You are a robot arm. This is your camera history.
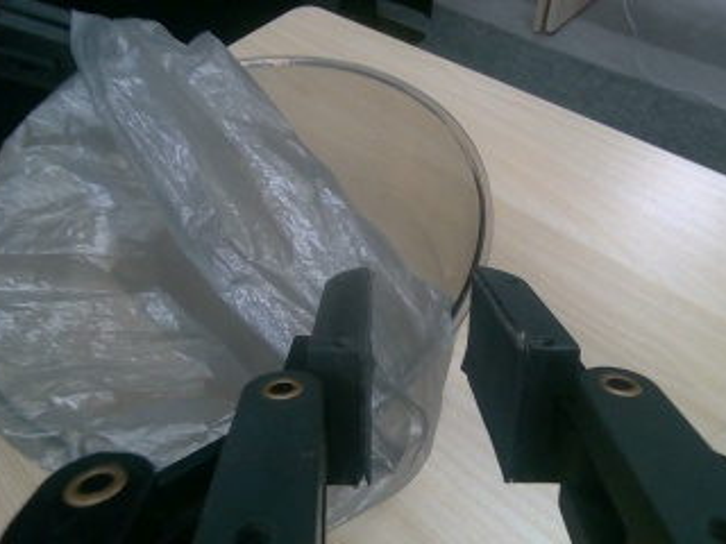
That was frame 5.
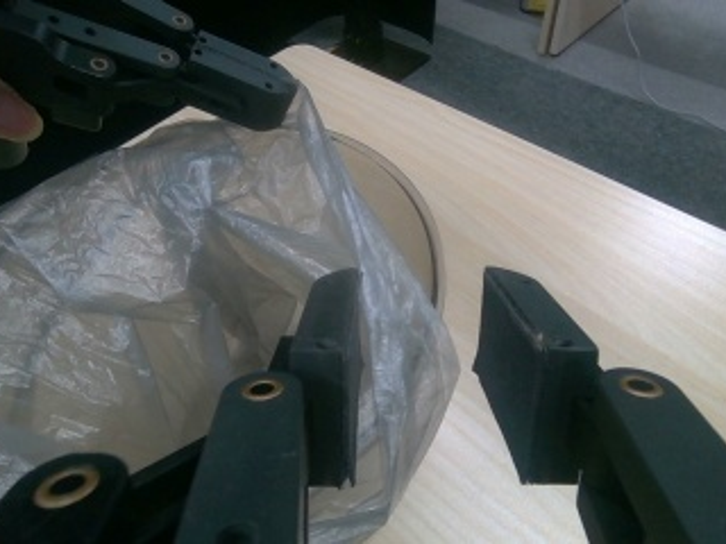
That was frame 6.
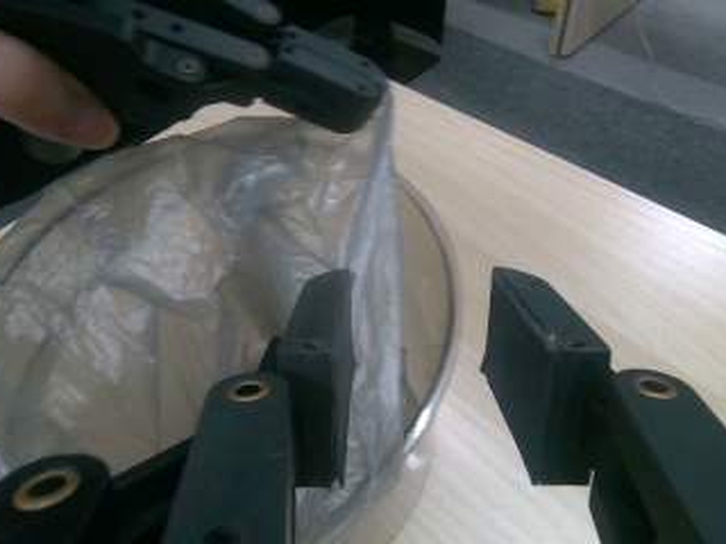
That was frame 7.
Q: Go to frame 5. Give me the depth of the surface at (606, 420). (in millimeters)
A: 61mm
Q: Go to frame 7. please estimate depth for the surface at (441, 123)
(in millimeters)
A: 455mm
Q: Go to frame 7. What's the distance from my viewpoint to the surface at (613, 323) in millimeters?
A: 315mm
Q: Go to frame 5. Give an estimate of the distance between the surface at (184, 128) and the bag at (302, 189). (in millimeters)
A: 46mm
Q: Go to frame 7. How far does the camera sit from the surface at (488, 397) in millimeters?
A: 295mm
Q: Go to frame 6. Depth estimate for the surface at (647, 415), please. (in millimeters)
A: 61mm
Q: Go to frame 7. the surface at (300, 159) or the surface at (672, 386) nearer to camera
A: the surface at (672, 386)
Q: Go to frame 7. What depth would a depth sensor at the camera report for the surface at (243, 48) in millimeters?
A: 152mm
